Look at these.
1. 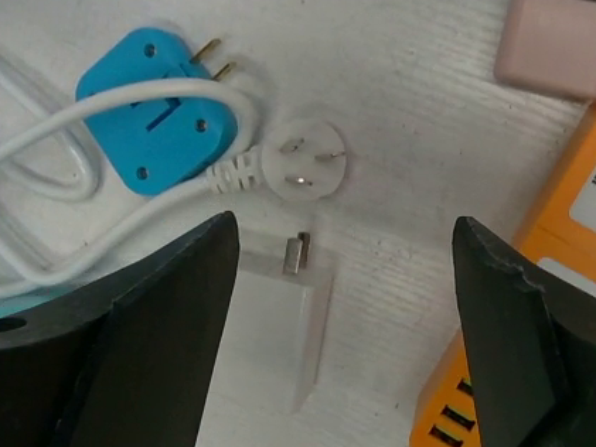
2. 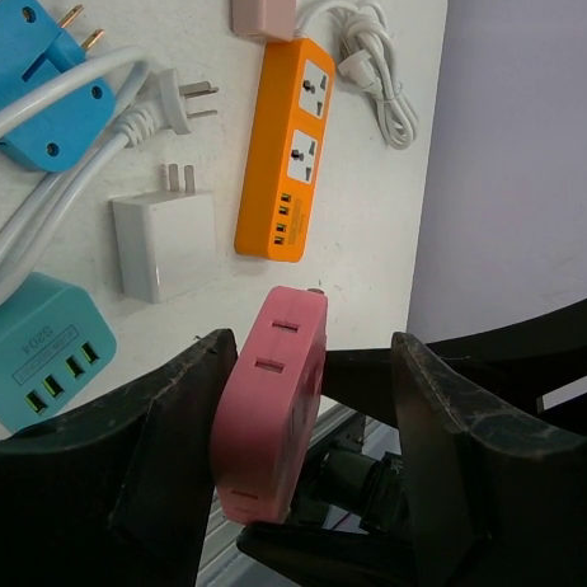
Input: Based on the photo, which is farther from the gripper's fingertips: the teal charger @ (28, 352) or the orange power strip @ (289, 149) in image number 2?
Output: the orange power strip
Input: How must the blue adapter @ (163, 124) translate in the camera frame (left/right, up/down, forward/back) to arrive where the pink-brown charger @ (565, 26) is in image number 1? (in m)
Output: right: 0.158 meters, up: 0.030 meters, back: 0.048 meters
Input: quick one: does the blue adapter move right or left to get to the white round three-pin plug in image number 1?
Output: right
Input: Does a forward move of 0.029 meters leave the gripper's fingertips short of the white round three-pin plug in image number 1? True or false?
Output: true
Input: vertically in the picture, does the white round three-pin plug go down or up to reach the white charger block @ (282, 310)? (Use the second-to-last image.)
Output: down
